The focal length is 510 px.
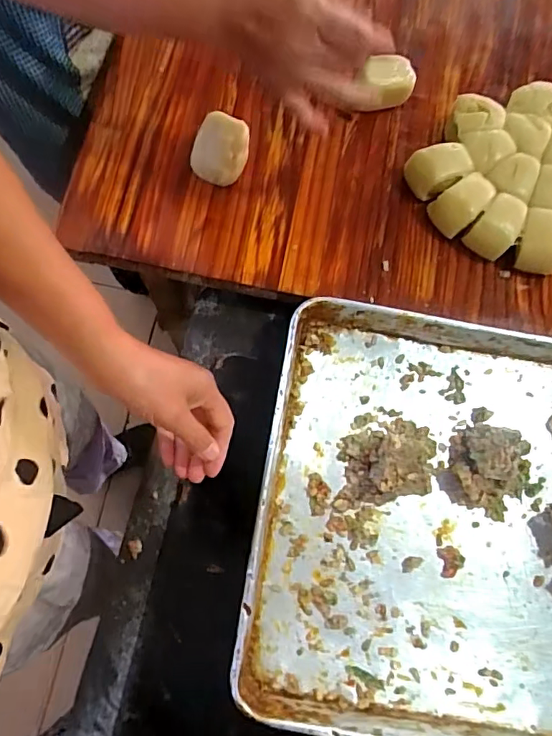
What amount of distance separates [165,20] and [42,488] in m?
0.389

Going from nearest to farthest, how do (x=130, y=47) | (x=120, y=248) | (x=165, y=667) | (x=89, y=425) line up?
1. (x=165, y=667)
2. (x=120, y=248)
3. (x=130, y=47)
4. (x=89, y=425)

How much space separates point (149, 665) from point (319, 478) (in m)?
0.246

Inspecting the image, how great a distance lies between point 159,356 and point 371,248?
0.999 feet

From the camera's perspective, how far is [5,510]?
32.3 cm

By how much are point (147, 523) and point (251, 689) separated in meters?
0.188

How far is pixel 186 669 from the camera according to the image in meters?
0.495

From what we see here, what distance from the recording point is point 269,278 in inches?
22.12

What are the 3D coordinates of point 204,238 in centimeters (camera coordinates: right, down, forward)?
(-7.9, -14.3, 56.7)

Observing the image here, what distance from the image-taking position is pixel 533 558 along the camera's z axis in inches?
21.14

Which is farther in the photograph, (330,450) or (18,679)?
(18,679)

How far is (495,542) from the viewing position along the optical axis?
21.23 inches

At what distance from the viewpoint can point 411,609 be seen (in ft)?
1.699

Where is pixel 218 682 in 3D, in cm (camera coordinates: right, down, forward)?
(-5.5, 29.8, 48.6)

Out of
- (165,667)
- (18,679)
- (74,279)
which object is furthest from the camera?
(18,679)

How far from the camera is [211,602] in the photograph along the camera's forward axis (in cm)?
51.1

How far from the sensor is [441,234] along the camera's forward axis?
584 mm

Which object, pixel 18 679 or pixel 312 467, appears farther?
pixel 18 679

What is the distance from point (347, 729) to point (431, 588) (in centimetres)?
15.2

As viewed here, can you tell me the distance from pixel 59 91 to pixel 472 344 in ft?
2.008

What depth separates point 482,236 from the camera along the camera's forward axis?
1.851 ft

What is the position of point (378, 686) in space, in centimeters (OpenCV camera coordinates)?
(9.9, 30.8, 49.6)
